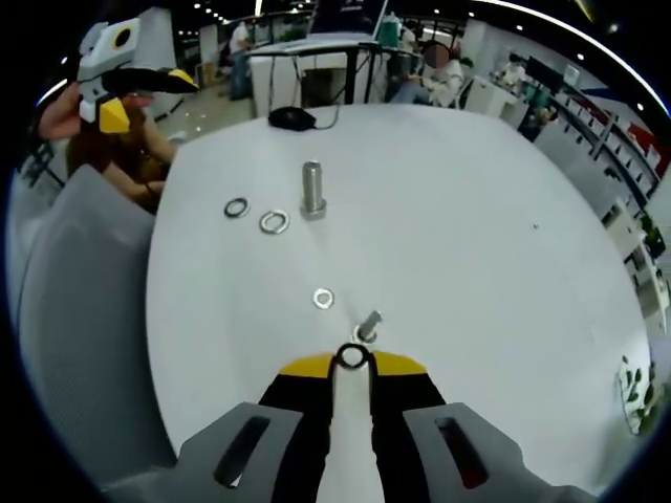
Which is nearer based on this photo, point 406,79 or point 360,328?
point 360,328

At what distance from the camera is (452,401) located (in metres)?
0.15

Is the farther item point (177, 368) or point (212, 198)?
point (212, 198)

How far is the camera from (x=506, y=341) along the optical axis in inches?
7.30

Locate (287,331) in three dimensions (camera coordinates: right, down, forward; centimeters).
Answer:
(-5.0, 6.8, 18.7)

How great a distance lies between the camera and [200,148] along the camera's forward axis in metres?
0.36

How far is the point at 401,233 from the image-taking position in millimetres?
255

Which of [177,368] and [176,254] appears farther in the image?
[176,254]

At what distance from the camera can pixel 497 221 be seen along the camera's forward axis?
28.3cm

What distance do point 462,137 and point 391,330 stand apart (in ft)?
1.67

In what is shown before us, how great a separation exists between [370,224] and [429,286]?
98 millimetres

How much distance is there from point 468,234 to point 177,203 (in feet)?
1.40

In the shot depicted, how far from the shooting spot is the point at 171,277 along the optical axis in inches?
8.03

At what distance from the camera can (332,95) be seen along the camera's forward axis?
179.9 centimetres

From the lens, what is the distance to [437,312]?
0.20 meters

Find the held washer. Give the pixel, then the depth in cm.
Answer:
(353, 356), 17.2 cm

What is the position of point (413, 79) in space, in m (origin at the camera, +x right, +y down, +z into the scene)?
(0.587, -1.486, 1.367)

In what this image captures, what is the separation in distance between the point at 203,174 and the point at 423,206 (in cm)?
35.2
